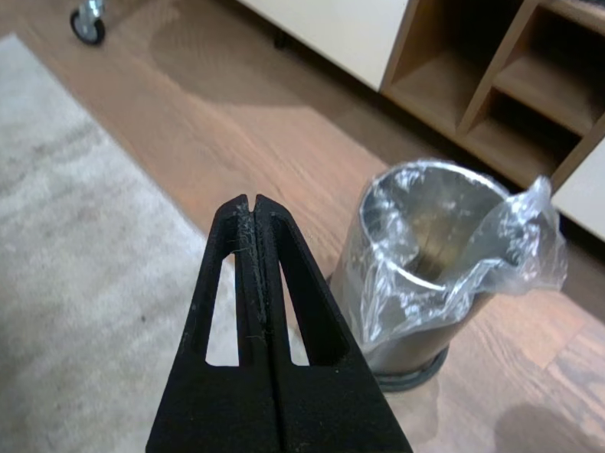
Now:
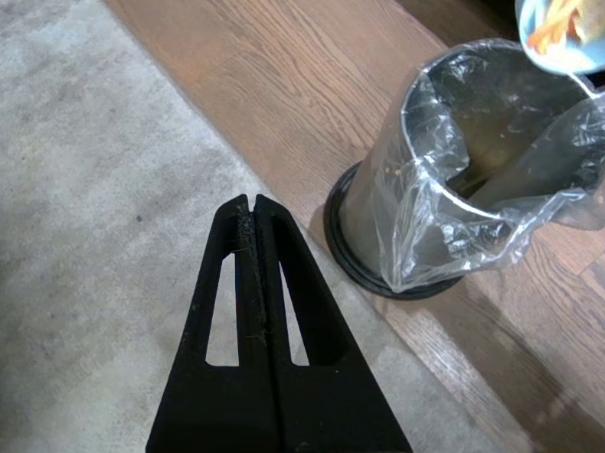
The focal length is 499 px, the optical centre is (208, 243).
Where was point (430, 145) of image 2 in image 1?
[385, 235]
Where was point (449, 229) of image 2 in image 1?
[404, 296]
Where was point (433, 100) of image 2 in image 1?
[386, 204]
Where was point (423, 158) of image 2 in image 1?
[379, 244]
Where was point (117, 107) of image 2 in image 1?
[127, 225]
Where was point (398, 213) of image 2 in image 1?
[363, 289]
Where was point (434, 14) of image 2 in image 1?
[393, 155]
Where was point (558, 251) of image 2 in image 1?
[523, 347]
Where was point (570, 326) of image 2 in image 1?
[545, 416]
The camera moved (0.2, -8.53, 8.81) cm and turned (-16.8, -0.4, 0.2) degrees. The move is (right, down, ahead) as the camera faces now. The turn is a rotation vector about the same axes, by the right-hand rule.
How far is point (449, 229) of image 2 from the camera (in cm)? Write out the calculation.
Match in image 1: (404, 296)
Lens distortion: small
Corrected for the turn = (404, 296) rotated by (16.8, 0.4, -0.2) degrees = (410, 148)
Disparity in y = 148 − 229 = -81 px
Pixels from centre = 148 − 243 = -95 px
Depth = (focal length × move down − pixels from centre × move ahead) / disparity = (499 × (-8.53) − (-95) × 8.81) / (-81) = (-4256.47 − (-836.95)) / (-81) = -3419.52 / (-81) = 42.2 cm
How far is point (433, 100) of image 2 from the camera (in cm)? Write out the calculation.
Match in image 1: (386, 204)
Lens distortion: small
Corrected for the turn = (386, 204) rotated by (16.8, 0.4, -0.2) degrees = (402, 48)
Disparity in y = 48 − 100 = -52 px
Pixels from centre = 48 − 243 = -195 px
Depth = (focal length × move down − pixels from centre × move ahead) / disparity = (499 × (-8.53) − (-195) × 8.81) / (-52) = (-4256.47 − (-1717.95)) / (-52) = -2538.52 / (-52) = 48.8 cm
